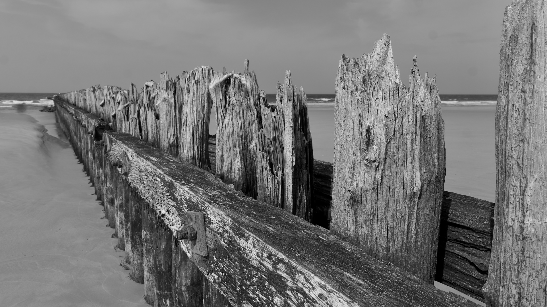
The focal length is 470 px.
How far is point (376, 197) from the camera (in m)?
1.555
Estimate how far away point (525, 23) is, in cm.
116.8
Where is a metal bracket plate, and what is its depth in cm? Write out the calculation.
Pixel: (199, 231)
Endpoints: (194, 211), (201, 255)
Size in the image = sqrt((201 - 194)**2 + (255 - 211)**2) = 45 px
Real size ~ 19.0 cm
Depth = focal length * real size / size in the image = 470 * 19.0 / 45 = 198.4 cm
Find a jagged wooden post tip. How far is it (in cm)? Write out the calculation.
Pixel: (387, 161)
Endpoints: (376, 43), (400, 266)
Size in the image = sqrt((400 - 376)**2 + (266 - 43)**2) = 224 px
Real size ~ 73.4 cm
Depth = focal length * real size / size in the image = 470 * 73.4 / 224 = 154.0 cm
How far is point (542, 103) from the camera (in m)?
1.163
